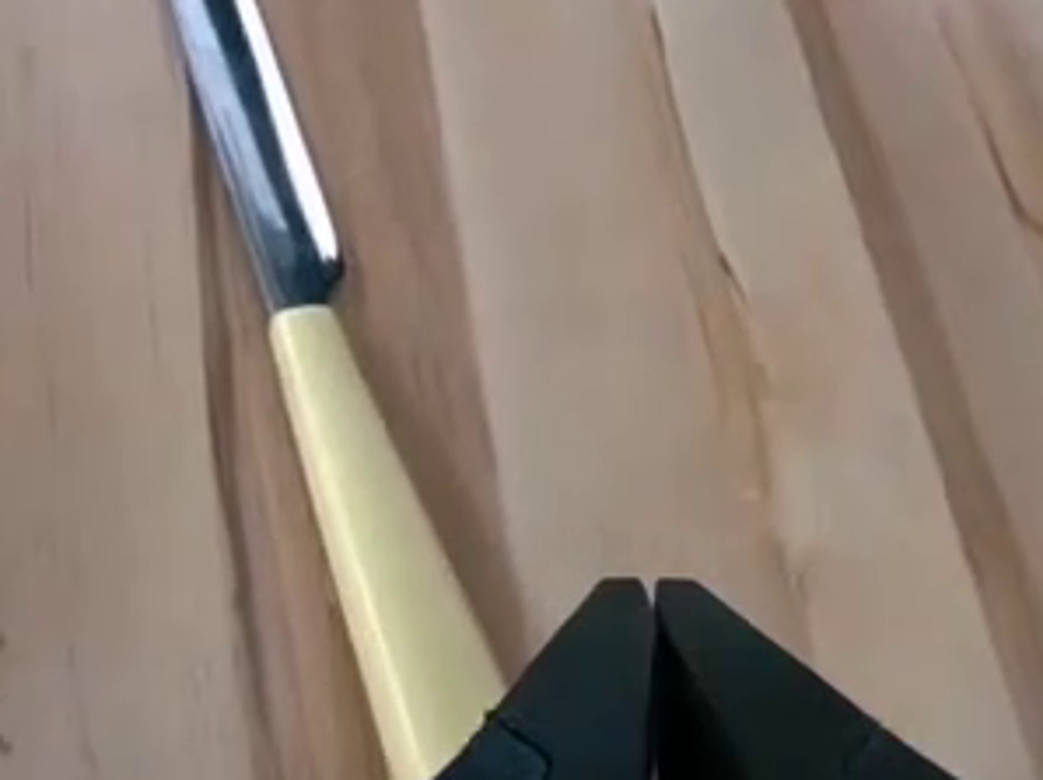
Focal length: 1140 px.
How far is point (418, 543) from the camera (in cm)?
16.2
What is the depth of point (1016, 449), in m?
0.22
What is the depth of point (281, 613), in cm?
16.0
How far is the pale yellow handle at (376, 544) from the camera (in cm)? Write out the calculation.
Actual size ~ 1.5 cm
Edge pixels: (326, 559), (431, 529)
Size in pixels = sqrt((431 - 326)**2 + (559 - 529)**2) = 109 px
Depth = focal length * actual size / size in pixels = 1140 * 1.5 / 109 = 15.7 cm
